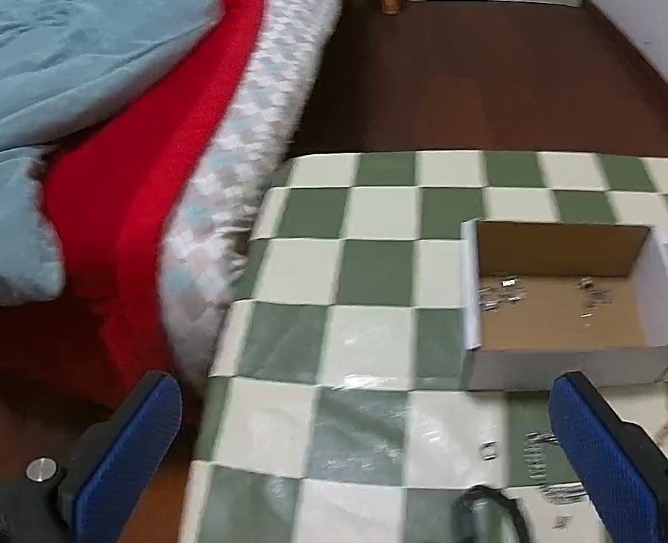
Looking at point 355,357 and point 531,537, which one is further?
point 355,357

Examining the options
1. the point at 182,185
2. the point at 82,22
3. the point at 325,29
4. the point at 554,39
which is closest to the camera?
the point at 182,185

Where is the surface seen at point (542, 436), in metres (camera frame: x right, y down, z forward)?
(0.156, 0.129, 0.300)

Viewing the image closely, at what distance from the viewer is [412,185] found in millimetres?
487

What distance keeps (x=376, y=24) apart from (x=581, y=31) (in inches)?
38.35

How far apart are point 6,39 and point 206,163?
0.56m

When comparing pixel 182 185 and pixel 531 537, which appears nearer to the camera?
pixel 531 537

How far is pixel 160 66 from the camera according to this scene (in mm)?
643

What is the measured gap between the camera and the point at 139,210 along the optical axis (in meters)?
0.45

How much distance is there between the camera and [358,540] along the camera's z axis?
277mm

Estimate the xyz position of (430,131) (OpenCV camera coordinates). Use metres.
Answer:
(0.281, -0.411, 1.252)

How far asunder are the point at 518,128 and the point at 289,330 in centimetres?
111.8

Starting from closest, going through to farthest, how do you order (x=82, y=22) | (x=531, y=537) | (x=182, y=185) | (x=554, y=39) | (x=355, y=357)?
1. (x=531, y=537)
2. (x=355, y=357)
3. (x=182, y=185)
4. (x=82, y=22)
5. (x=554, y=39)

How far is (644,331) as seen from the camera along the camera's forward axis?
12.83 inches

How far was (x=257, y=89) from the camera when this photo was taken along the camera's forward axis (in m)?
0.66

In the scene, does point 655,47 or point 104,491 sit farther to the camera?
point 655,47

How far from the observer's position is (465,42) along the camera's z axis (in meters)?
1.61

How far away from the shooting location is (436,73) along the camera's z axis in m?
1.47

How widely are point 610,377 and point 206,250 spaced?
0.40m

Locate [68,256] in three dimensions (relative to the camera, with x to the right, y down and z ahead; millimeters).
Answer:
(-297, -13, 438)

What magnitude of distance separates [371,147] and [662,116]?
105.2cm

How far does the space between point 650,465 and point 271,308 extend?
36.8 centimetres

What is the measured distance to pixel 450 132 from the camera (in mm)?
1233
